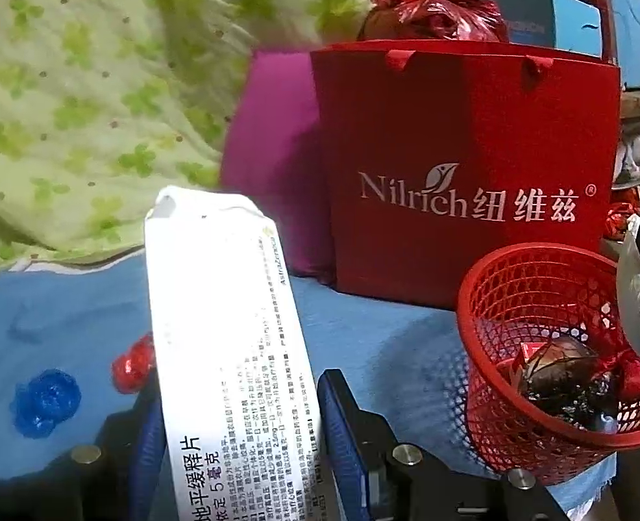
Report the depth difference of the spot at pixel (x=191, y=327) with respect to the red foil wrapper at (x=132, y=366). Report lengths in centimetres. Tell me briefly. Something like -31.7 centimetres.
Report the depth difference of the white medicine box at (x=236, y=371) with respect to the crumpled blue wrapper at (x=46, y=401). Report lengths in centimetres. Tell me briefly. Something like -27.8 centimetres.
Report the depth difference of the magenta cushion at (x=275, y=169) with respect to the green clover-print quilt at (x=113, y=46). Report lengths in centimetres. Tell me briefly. Something like -25.8 centimetres.
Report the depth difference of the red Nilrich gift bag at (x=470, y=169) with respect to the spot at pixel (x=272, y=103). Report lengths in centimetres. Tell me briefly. Something like -26.0 centimetres.
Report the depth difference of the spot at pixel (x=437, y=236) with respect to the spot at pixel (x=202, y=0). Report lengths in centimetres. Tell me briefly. Something like -28.3 centimetres.
